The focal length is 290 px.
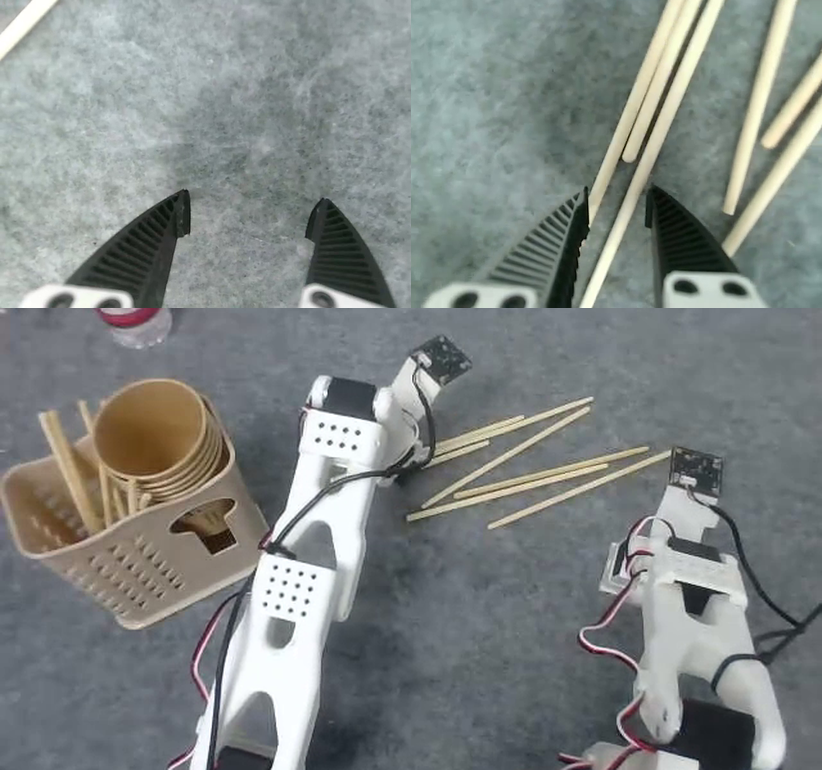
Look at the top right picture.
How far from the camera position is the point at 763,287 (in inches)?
5.01

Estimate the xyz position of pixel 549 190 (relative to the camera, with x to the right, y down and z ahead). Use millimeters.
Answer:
(-31, 16, 134)

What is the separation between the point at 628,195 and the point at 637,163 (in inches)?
0.59

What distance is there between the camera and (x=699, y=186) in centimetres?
12.3

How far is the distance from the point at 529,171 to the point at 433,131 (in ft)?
0.165

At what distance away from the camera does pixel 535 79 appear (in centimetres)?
12.6

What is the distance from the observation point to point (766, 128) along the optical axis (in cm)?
11.6

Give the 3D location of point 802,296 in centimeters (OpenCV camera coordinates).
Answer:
(8.1, 6.2, 12.5)

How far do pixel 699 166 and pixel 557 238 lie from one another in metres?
0.065

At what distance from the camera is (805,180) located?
0.383 ft

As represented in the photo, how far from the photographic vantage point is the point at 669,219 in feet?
0.341

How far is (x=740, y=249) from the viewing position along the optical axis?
126 mm

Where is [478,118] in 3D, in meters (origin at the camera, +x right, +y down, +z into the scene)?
(-0.063, -0.017, 0.133)

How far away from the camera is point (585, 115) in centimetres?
12.5

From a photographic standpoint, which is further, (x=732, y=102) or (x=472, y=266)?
(x=472, y=266)

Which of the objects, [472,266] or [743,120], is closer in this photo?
[743,120]

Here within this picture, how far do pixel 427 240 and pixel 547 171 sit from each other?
0.253 ft

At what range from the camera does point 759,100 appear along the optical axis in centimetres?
11.2

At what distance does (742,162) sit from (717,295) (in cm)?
6.2

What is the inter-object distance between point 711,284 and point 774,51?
0.087m
